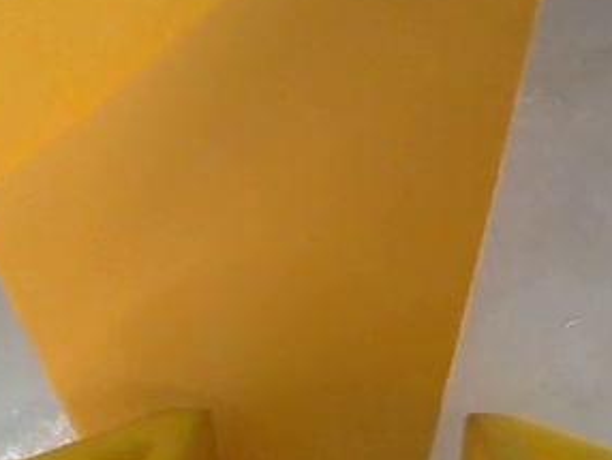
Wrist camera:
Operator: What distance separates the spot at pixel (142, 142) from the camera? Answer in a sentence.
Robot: Measured from the camera, the spot at pixel (142, 142) is 10.8 centimetres away.
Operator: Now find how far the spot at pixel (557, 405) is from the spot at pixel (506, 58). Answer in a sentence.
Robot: The direct distance between the spot at pixel (506, 58) and the spot at pixel (557, 405) works out to 4.7 centimetres.
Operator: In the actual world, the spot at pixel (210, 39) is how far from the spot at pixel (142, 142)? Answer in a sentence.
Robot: Taking depth into account, the spot at pixel (210, 39) and the spot at pixel (142, 142) are 1.6 centimetres apart.
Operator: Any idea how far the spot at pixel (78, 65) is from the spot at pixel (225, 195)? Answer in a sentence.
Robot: The Euclidean distance from the spot at pixel (78, 65) to the spot at pixel (225, 195) measures 2.6 centimetres.
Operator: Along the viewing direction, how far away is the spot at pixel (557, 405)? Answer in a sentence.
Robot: From the viewpoint of this photo, the spot at pixel (557, 405) is 11.6 centimetres away.
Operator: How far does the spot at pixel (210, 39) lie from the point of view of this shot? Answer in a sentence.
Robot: The spot at pixel (210, 39) appears at a camera distance of 10.4 centimetres.
